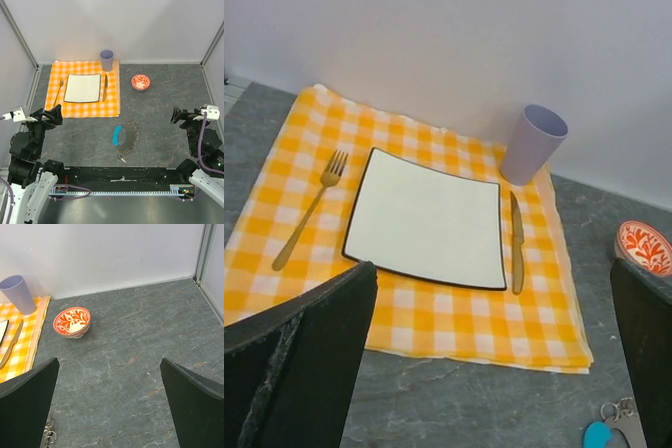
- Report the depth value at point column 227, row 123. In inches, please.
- Around 24.4 in
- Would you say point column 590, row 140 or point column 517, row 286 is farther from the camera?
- Point column 590, row 140
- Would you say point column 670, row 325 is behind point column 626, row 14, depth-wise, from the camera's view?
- Nope
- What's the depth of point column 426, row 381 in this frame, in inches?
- Around 18.0 in
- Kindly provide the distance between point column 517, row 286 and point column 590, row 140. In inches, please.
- Around 14.8 in
